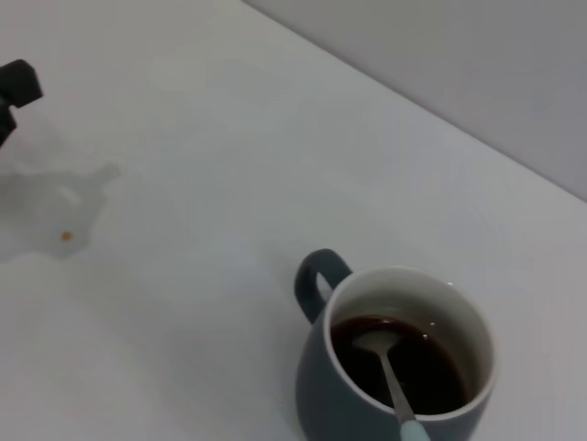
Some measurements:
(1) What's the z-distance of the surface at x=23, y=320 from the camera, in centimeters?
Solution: 32.8 cm
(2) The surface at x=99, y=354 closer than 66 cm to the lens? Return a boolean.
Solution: true
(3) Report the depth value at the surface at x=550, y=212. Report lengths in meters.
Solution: 0.432 m
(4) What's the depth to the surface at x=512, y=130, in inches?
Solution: 17.8 in
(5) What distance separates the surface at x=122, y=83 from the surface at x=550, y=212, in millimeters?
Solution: 367 mm
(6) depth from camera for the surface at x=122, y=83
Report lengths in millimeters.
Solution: 481 mm
